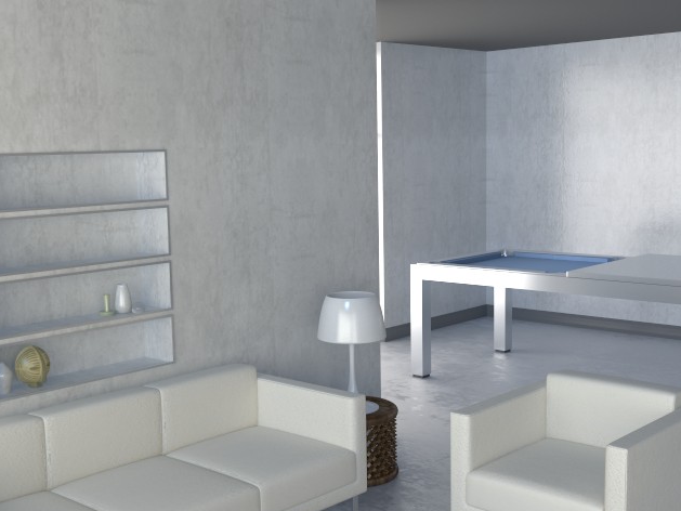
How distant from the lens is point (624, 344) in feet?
26.0

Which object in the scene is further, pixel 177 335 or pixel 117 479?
pixel 177 335

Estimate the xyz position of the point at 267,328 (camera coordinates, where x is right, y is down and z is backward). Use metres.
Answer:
(-0.37, 0.37, -4.86)

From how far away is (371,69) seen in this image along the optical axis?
5.34 metres

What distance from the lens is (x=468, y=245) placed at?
29.7 ft

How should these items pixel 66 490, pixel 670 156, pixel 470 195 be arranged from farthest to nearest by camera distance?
pixel 470 195, pixel 670 156, pixel 66 490

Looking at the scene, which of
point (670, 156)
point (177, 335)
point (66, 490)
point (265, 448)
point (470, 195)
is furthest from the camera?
point (470, 195)

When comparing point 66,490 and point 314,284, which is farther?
point 314,284

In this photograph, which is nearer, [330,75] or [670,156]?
[330,75]

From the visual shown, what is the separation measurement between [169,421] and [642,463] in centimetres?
193

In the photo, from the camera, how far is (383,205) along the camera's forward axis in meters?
8.08

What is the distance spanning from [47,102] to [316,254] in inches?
69.0

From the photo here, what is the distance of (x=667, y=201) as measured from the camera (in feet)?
26.4

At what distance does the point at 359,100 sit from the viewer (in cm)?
528

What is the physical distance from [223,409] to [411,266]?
9.13ft

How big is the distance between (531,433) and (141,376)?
5.71 ft

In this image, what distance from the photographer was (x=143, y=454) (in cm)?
402

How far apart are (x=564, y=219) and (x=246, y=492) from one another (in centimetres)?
570

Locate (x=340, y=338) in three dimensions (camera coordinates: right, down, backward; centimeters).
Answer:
(0, 40, -467)

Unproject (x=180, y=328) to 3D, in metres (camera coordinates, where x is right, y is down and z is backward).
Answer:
(-0.75, 0.34, -4.44)

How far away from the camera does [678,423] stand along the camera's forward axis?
370cm

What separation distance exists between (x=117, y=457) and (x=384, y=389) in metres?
2.96

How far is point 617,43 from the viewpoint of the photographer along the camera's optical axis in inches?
323
